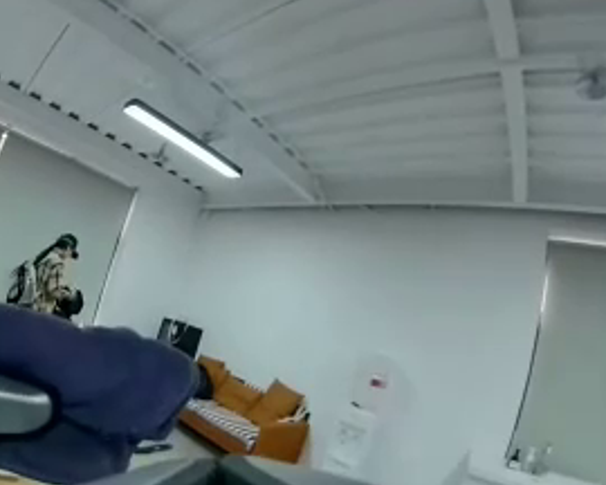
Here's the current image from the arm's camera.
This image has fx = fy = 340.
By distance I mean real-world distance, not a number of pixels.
> Measure how far point [131, 279] and point [57, 90] are from each other.
It's about 2.3 meters.
> Measure how far point [308, 72] and point [351, 149] are from each other.
It's about 0.9 meters.
> Measure how far point [322, 86] and point [340, 369] are from each other.
It's about 2.3 meters.
> What depth would a depth sensor at the camera report for point [308, 72]?
That's 2.1 meters.
